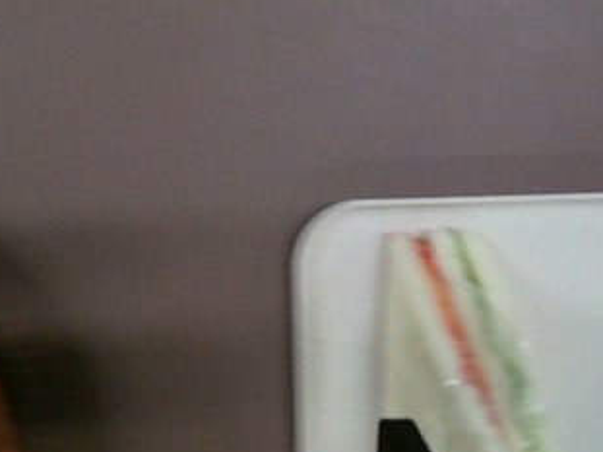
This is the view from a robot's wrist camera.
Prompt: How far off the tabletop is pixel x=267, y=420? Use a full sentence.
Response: Relative to the tabletop, the height of pixel x=267, y=420 is 0.0 in.

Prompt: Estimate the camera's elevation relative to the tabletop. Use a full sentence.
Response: The camera is 15.0 in above the tabletop.

